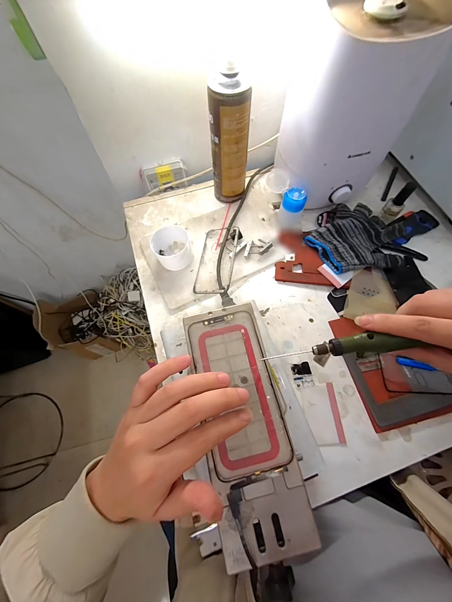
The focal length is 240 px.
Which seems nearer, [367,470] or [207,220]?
[367,470]

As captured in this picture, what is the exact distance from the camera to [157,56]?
40.4cm

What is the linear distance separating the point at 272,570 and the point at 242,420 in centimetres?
11.2

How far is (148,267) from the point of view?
445 millimetres

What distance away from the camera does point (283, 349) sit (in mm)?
385

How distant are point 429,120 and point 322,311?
0.400 meters

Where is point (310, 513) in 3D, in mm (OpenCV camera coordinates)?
(67, 168, 186)

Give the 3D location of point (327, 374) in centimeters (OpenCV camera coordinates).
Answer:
(15.9, 11.5, 36.9)

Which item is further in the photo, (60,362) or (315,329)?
(60,362)

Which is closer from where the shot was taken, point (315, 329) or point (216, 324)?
point (216, 324)

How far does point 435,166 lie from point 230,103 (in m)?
0.403

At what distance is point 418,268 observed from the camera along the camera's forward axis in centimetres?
42.1

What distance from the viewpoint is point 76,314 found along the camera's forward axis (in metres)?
1.093

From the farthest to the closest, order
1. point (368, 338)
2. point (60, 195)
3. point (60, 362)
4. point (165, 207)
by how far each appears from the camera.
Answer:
point (60, 362) > point (60, 195) > point (165, 207) > point (368, 338)

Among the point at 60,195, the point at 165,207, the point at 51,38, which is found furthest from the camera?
the point at 60,195

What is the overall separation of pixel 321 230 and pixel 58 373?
4.053 ft

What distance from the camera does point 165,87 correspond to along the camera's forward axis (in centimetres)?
38.8

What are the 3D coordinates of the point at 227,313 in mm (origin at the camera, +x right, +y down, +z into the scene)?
(2, 13, 248)

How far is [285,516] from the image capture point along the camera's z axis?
18.6 cm

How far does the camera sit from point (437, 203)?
46.0cm

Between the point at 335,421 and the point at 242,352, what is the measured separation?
217 millimetres

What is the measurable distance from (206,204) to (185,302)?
0.234 m

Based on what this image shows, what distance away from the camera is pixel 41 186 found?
60.9cm
